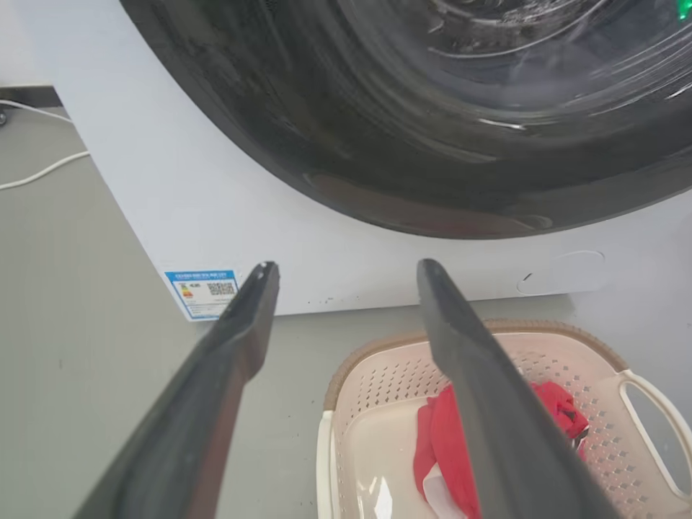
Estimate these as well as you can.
**So how far away from us is the basket near column 371, row 375 in this picture? No need to be exact. Use a full sentence.**
The camera's distance to the basket near column 371, row 375 comes out to 37cm.

